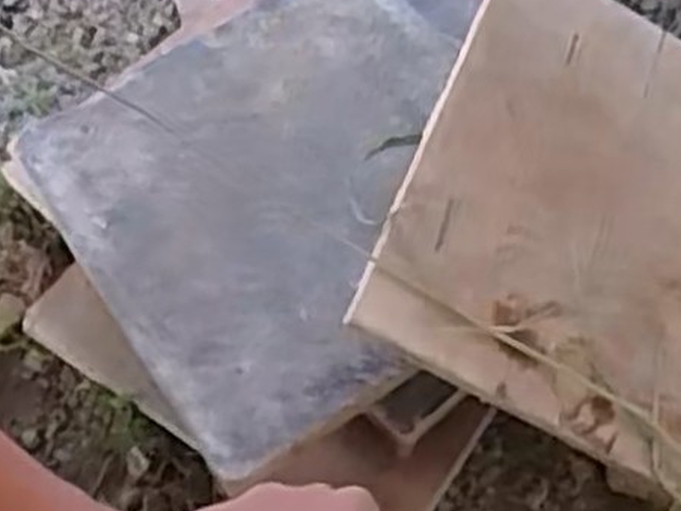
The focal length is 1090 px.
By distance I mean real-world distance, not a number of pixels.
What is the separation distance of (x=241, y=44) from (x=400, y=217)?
190mm

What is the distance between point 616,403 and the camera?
20.92 inches

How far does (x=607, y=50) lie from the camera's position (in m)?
0.586

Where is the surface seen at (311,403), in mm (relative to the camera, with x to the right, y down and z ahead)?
(-14, 71, 542)

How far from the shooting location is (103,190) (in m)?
0.607

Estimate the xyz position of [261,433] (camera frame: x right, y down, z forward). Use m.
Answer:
(-0.037, 0.084, 0.535)

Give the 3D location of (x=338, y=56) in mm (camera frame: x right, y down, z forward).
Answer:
(-1, -120, 645)

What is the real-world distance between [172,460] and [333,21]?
0.273 metres

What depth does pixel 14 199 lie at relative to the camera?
67.6 cm

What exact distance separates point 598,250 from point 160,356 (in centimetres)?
22.7

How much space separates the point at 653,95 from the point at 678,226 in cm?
7.9

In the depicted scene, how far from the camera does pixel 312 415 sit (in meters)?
0.539

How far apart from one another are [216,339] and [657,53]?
0.948ft

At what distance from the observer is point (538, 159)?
0.553 meters

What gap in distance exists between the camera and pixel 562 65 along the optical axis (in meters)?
0.575

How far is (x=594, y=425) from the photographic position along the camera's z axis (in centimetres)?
52.6

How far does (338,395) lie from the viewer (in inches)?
21.34

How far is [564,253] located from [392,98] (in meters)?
0.146
